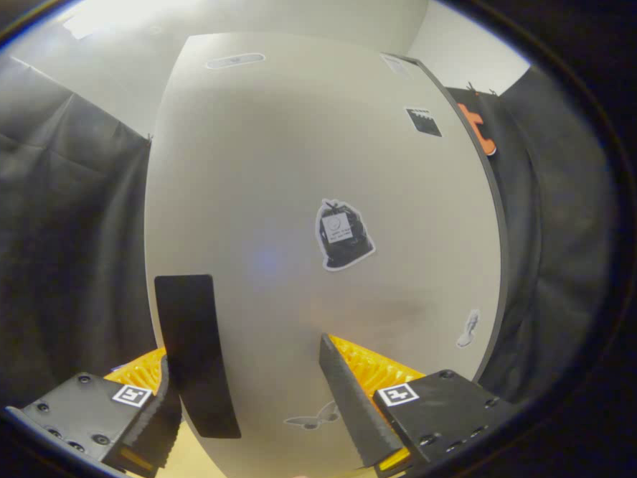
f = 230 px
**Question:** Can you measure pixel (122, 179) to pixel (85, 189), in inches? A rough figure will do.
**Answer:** about 7 in

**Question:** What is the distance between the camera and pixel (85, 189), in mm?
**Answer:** about 428 mm

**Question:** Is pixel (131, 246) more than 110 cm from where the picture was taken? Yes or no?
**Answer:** no

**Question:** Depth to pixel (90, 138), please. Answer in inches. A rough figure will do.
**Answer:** about 16 in

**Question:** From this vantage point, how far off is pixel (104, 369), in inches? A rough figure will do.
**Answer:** about 14 in

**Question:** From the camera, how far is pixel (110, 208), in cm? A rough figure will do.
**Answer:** about 54 cm

